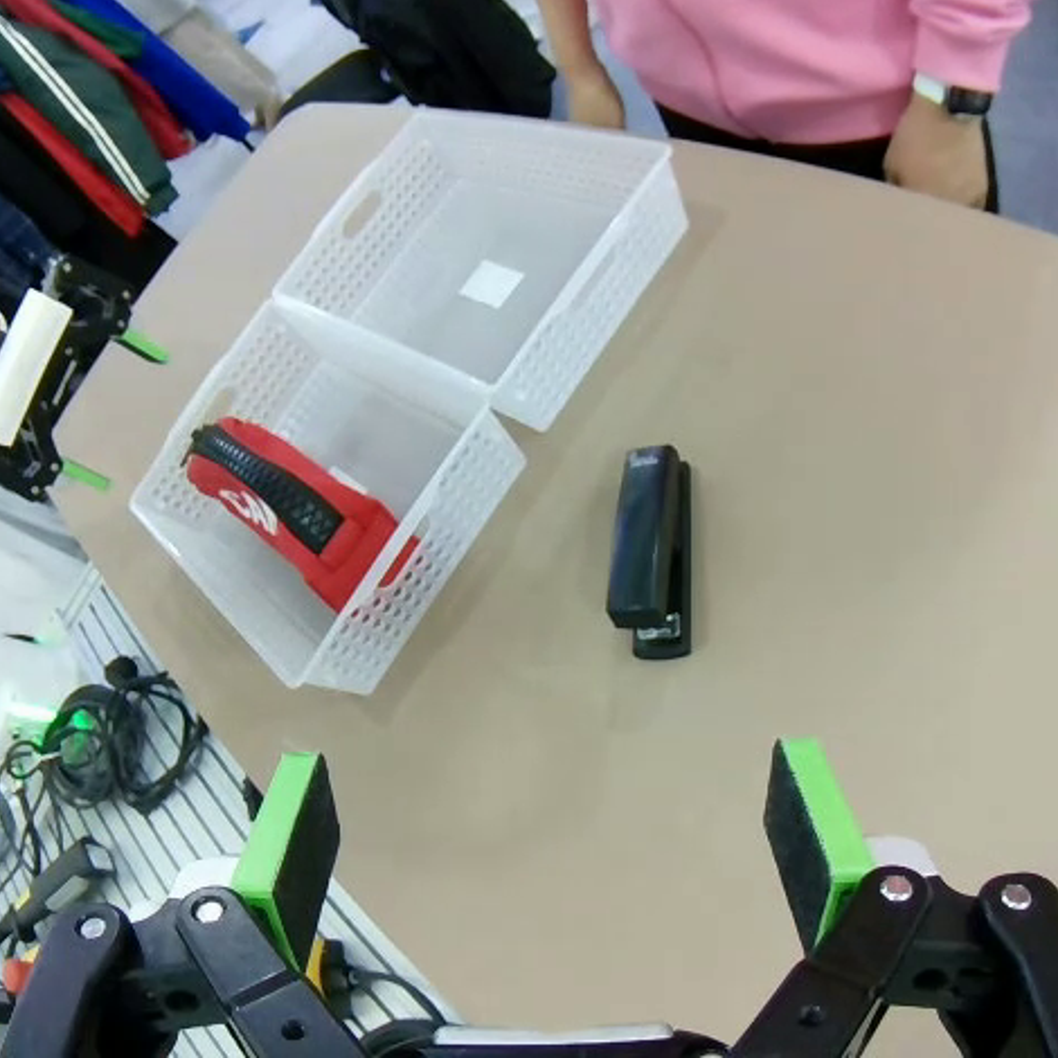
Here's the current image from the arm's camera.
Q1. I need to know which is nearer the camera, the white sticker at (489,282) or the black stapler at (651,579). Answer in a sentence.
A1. The black stapler sits closer.

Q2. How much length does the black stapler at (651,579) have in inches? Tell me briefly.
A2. Estimated 4.6 inches.

